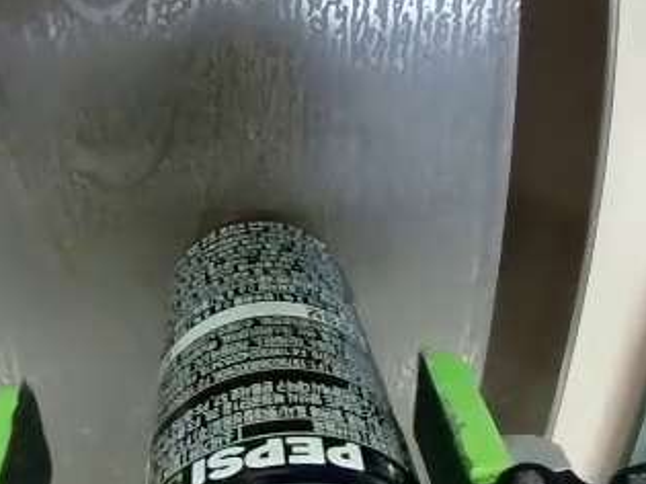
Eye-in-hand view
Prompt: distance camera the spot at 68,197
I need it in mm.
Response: 203

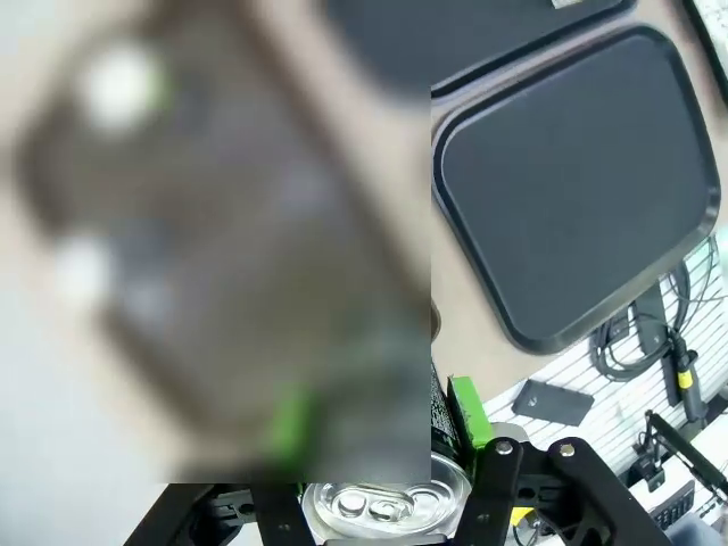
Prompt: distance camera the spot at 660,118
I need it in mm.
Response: 344

